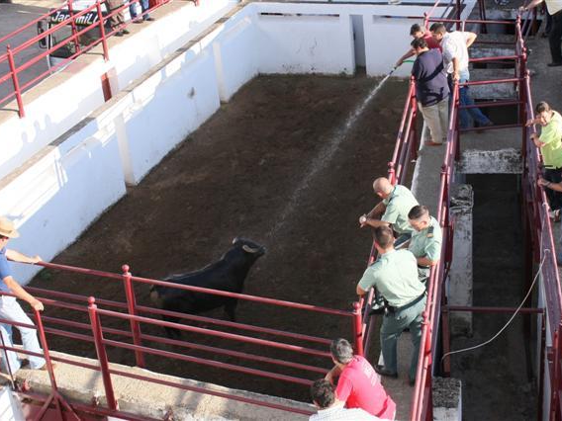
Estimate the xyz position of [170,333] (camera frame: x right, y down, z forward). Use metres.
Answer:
(-1.55, 1.73, 12.19)

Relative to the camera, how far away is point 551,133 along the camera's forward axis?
35.4 ft

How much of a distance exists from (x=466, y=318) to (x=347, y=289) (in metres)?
1.93

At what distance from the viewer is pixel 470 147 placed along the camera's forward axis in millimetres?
13269

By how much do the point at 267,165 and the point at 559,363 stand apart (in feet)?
30.6

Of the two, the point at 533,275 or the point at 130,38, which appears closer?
the point at 533,275

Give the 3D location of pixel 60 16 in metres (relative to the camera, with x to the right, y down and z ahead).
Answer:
(-4.82, -4.26, 19.00)

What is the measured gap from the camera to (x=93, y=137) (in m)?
15.1

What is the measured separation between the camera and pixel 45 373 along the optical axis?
910 centimetres

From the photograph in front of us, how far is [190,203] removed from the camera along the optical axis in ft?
51.6

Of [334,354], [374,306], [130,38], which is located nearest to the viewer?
[334,354]

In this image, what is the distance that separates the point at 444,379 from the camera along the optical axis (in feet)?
28.8

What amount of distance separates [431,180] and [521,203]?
4.24m

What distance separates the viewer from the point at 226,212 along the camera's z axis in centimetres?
1534

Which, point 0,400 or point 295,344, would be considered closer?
point 0,400

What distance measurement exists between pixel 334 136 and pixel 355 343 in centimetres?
1025

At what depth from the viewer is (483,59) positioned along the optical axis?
1405cm

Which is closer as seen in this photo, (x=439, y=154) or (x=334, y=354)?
(x=334, y=354)

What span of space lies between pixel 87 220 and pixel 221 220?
231 centimetres

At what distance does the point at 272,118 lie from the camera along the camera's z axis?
741 inches

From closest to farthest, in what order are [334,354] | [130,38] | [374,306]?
[334,354] → [374,306] → [130,38]

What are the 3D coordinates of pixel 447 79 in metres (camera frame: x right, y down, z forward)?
(2.53, -1.99, 13.10)

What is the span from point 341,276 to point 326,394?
6.73 meters
